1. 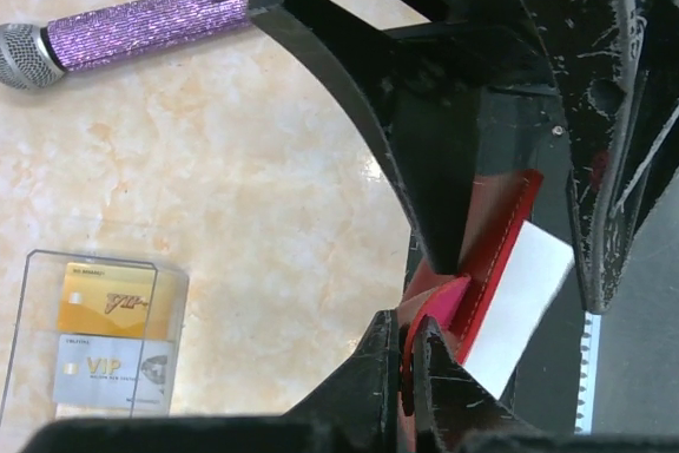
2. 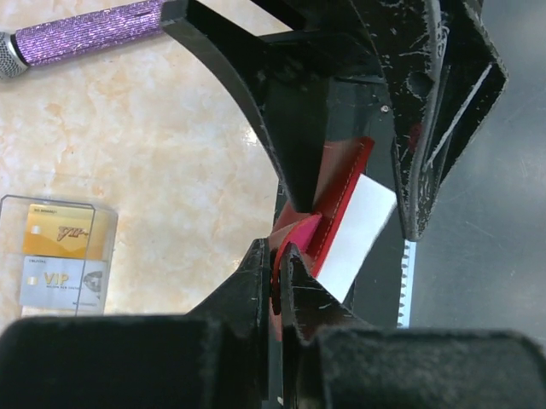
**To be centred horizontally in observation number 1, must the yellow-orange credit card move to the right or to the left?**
right

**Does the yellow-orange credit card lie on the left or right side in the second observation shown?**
left

